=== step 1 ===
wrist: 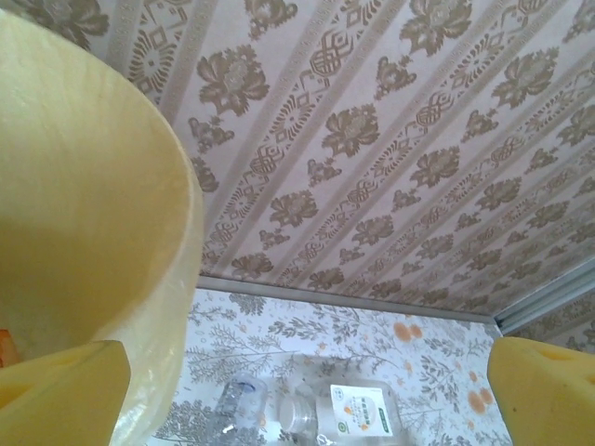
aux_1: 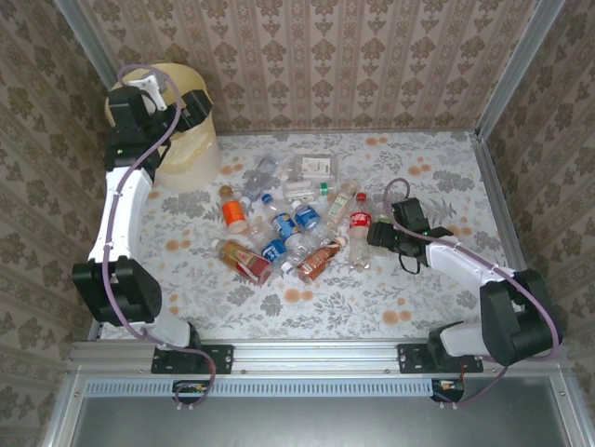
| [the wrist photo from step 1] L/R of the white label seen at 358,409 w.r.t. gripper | Right. |
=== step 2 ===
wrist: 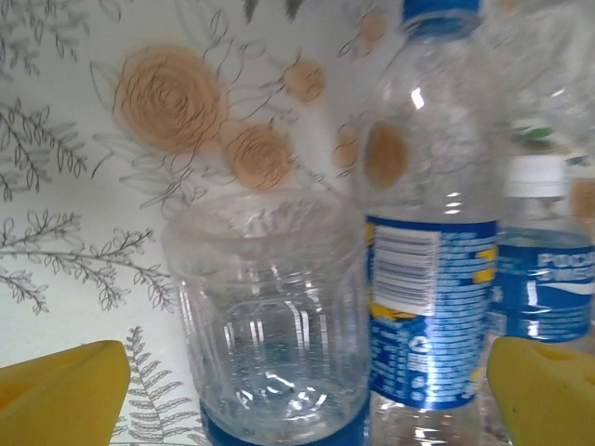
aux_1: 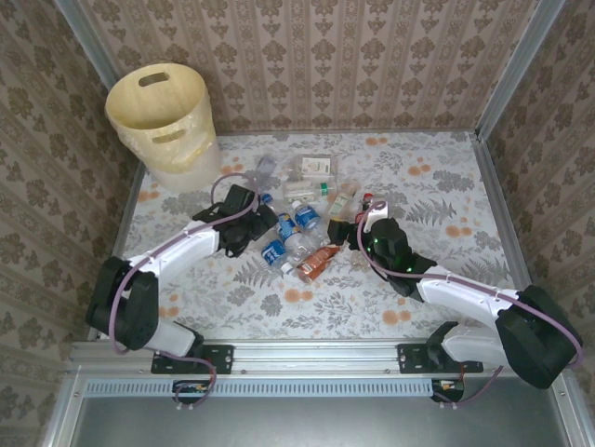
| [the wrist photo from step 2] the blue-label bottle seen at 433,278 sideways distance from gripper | Right 48 millimetres. |
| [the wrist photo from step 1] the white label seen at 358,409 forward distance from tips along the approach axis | 244 millimetres. |
